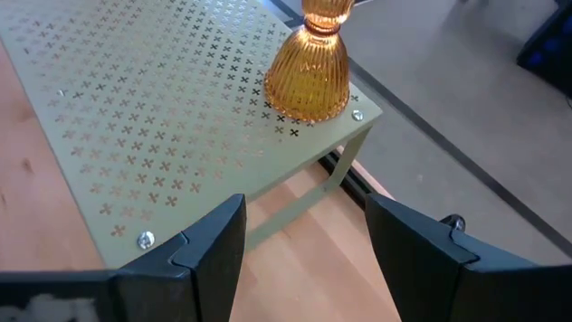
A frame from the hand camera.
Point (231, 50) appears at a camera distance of 25.7 cm.
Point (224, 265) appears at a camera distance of 7.8 cm.
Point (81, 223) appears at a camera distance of 29.5 cm.
